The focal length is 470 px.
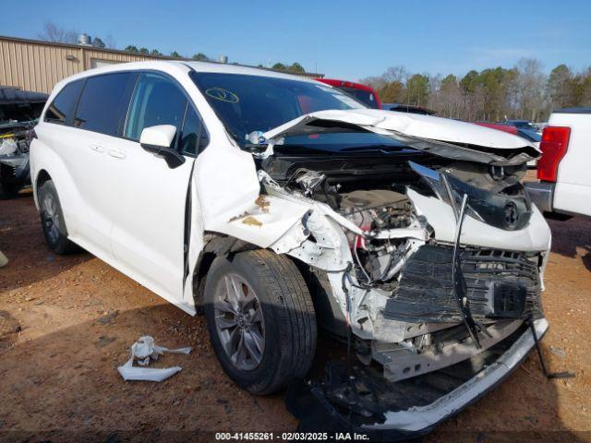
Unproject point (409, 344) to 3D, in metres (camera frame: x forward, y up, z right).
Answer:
(2.33, -0.61, 0.56)

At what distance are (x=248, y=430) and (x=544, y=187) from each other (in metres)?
3.43

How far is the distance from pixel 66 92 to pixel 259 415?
397 centimetres

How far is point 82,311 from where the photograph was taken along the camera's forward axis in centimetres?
387

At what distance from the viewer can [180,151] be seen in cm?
313

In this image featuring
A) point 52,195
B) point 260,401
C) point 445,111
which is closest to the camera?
point 260,401

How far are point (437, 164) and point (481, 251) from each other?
0.96 m

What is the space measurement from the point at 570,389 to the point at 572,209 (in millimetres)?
1788

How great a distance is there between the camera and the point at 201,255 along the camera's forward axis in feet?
9.46

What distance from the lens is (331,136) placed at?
3.47 metres

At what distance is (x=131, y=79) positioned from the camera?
12.6 ft

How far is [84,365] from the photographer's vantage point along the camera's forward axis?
10.1 ft

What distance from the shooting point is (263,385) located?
260 cm

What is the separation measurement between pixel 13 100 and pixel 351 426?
408 inches

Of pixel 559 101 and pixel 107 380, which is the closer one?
pixel 107 380

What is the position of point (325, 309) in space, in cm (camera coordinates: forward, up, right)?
(264, -49, 17)

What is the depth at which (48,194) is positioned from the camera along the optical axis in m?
4.93

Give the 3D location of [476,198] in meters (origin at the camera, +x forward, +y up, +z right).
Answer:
(2.54, 0.12, 0.98)

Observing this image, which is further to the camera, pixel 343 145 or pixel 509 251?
pixel 343 145

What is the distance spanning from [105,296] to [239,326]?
194cm

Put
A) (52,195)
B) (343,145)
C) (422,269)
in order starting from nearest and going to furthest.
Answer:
(422,269) → (343,145) → (52,195)

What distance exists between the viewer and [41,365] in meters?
3.08

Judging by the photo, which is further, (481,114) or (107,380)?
(481,114)
